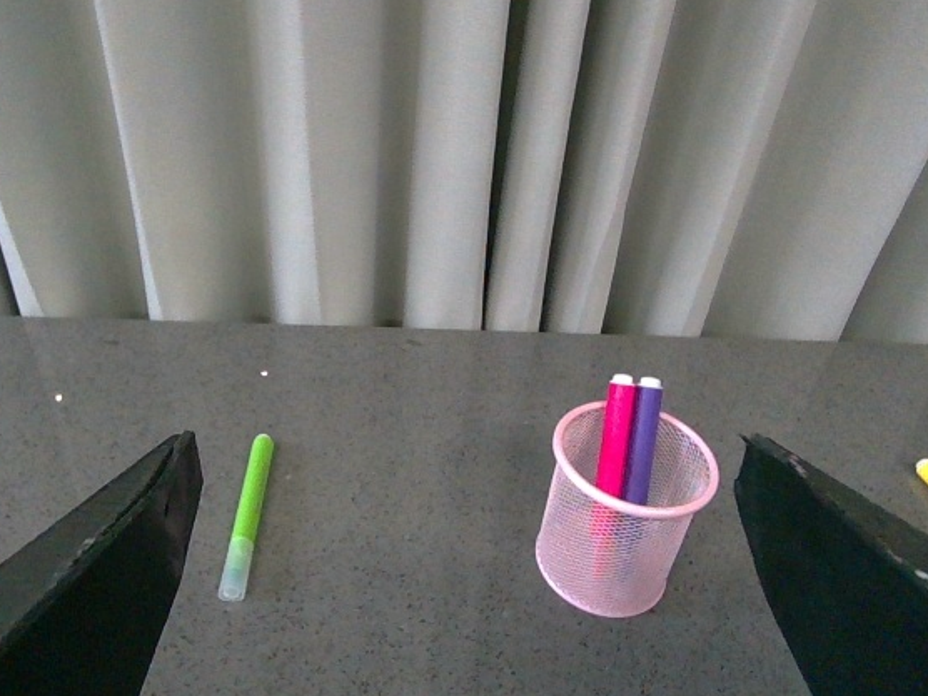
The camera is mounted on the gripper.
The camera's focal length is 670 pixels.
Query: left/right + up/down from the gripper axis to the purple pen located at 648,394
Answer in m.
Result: Right: 0.126 metres, down: 0.146 metres
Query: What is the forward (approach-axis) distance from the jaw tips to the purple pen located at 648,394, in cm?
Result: 21.6 centimetres
